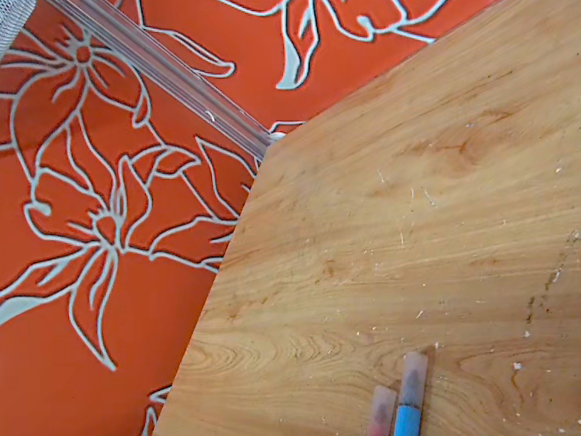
lens-to-point at (225, 193) distance (inches): 33.2
lens-to-point at (530, 51) distance (inches): 16.6
lens-to-point at (355, 238) distance (inches): 19.4
lens-to-point at (141, 17) distance (inches): 30.2
lens-to-point at (140, 407) distance (inches): 27.6
